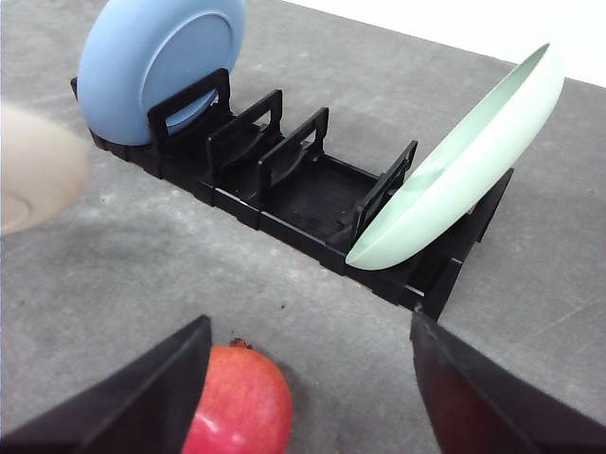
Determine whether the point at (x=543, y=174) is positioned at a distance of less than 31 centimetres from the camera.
No
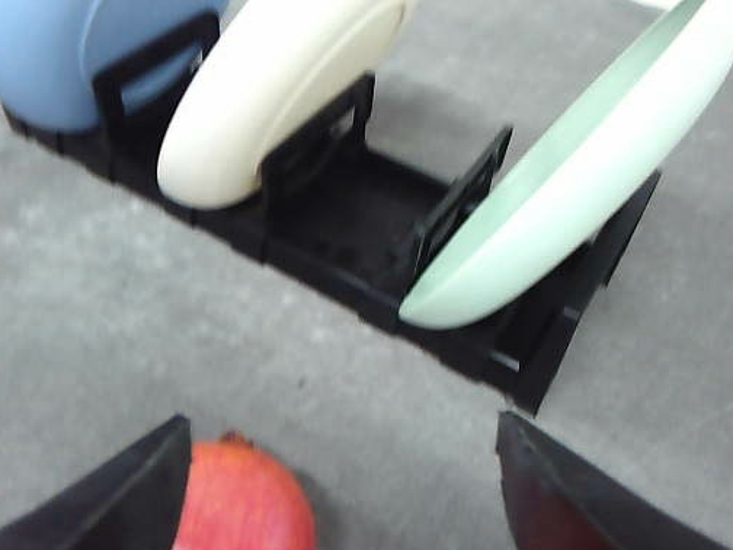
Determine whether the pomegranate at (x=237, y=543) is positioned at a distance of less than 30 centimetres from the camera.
Yes
